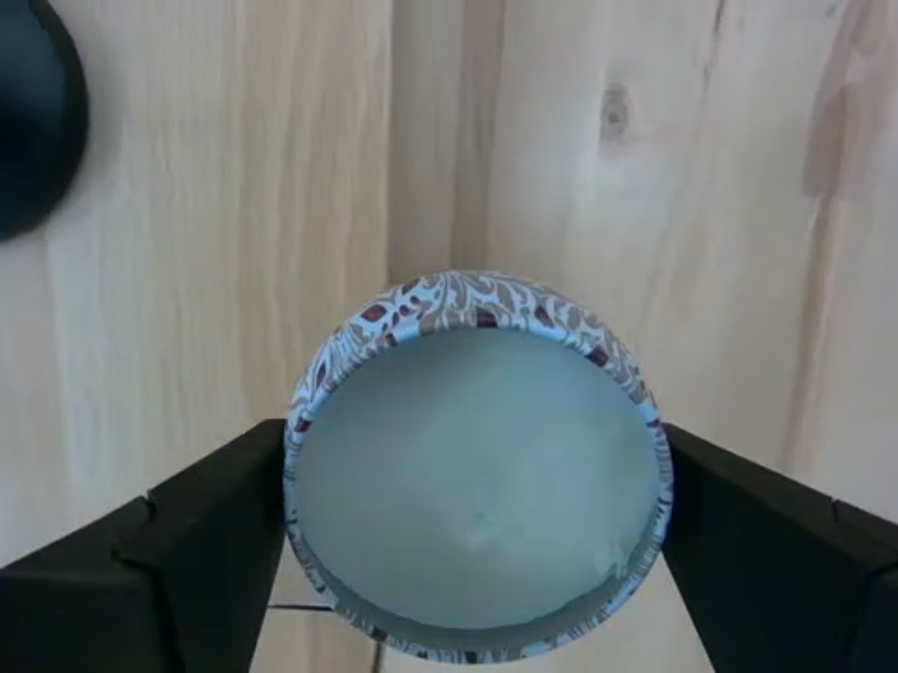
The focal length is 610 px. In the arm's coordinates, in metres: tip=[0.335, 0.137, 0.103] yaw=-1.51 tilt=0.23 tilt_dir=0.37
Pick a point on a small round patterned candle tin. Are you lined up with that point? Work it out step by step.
Small round patterned candle tin: pixel (470, 475)
Where the gripper would land: (470, 447)
Error right in the image ≈ -0.001 m
Error up in the image ≈ 0.003 m
Image right, in the arm's axes = (cos(yaw), sin(yaw)) = (cos(-1.51), sin(-1.51)) = (0.061, -0.998)
Image up, in the arm's axes = (-sin(yaw), cos(yaw)) = (0.998, 0.061)
Move = error right * image right + error up * image up = -0.001 * (0.061, -0.998) + 0.003 * (0.998, 0.061) = (0.003, 0.001) m
Goal = tip + move = (0.335, 0.137) + (0.003, 0.001) = (0.338, 0.138) m
Distance to move = sqrt(0.003^2 + 0.001^2) = 0.003 m
Lined up (within 0.02 m)? 0.003 < 0.02, so yes
